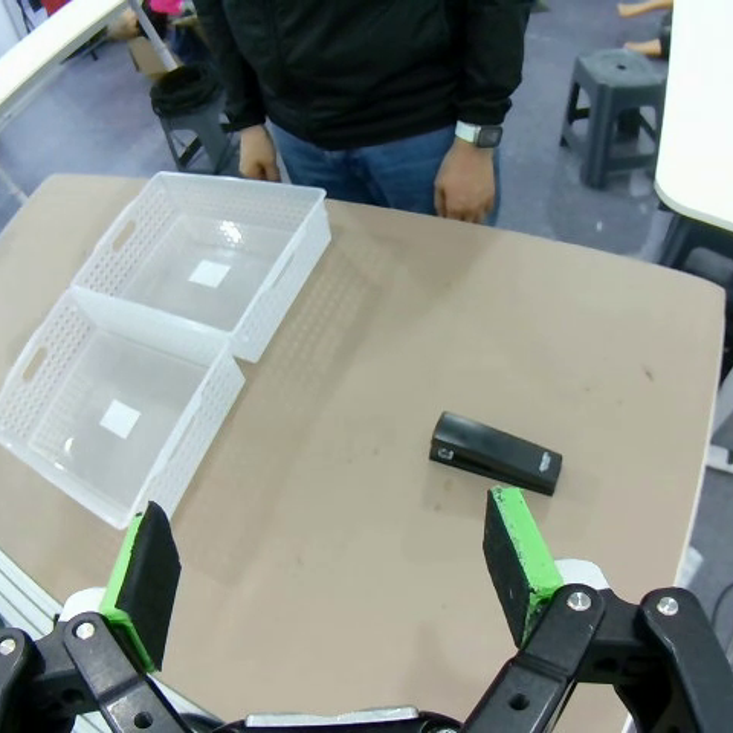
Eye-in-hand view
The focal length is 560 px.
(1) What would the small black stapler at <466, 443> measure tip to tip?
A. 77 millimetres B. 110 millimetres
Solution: B. 110 millimetres
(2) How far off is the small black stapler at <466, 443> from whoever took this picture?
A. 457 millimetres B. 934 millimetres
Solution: A. 457 millimetres
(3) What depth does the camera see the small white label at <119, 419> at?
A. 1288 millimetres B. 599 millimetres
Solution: B. 599 millimetres
